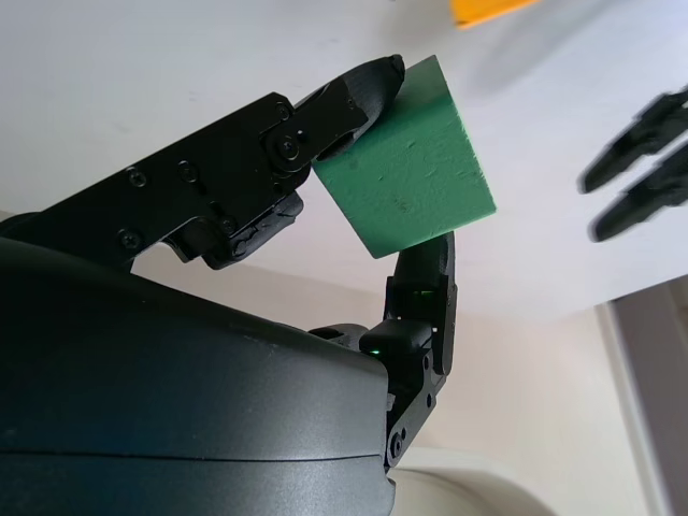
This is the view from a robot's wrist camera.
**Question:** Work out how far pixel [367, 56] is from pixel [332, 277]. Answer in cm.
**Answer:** 40.8 cm

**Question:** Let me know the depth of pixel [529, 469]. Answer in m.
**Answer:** 0.947 m

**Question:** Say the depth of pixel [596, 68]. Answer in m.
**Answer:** 0.341 m

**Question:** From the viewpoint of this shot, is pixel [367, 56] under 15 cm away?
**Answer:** Nope

